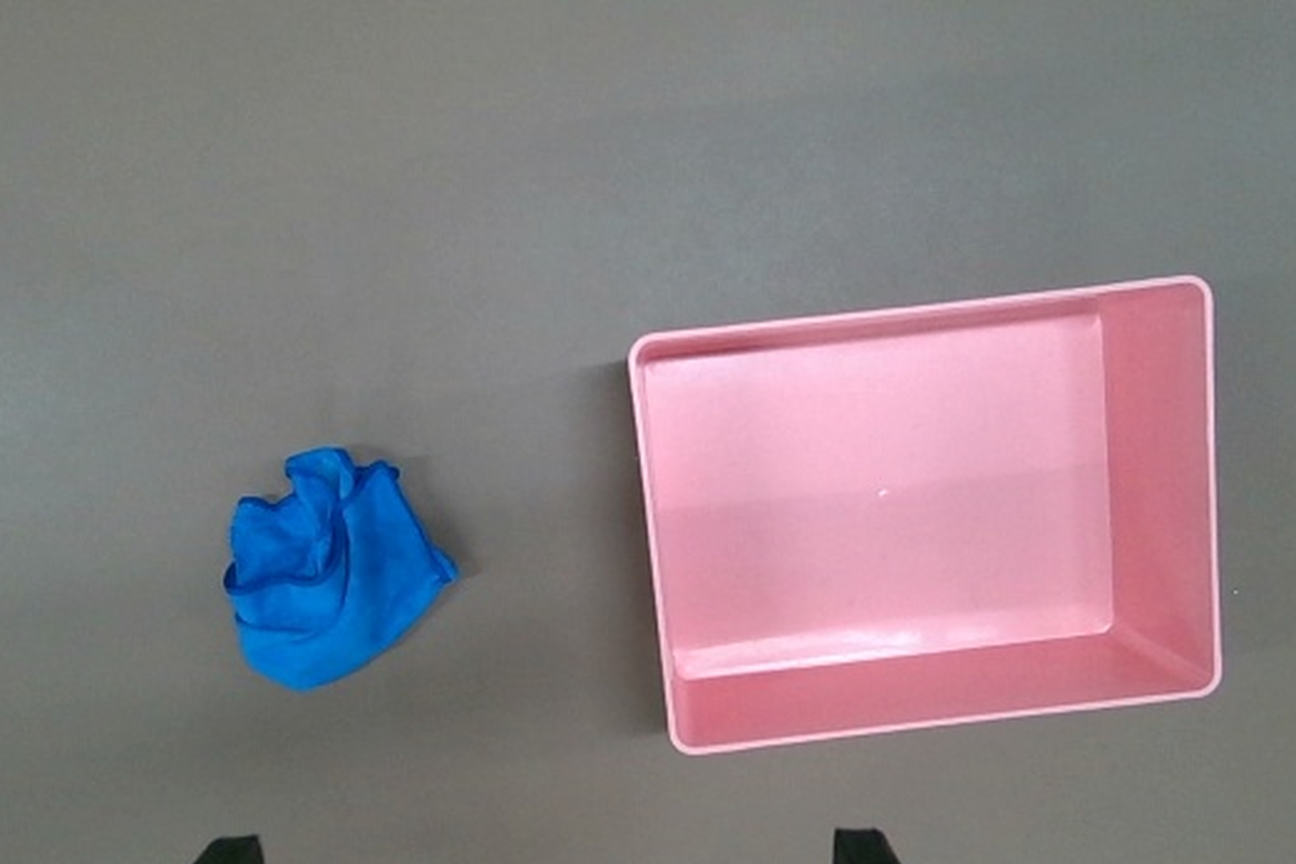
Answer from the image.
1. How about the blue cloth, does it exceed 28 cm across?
no
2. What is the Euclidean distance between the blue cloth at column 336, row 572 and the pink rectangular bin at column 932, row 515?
roughly 38.9 cm
